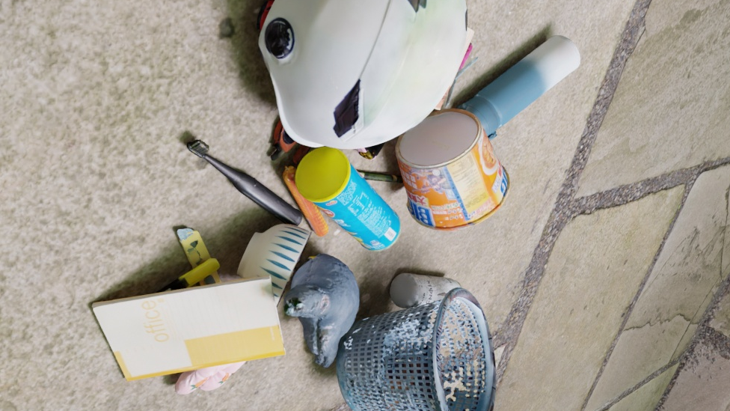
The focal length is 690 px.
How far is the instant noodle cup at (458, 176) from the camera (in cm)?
96.0
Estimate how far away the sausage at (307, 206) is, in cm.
89.8
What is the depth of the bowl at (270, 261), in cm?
86.9
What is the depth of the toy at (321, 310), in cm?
94.3
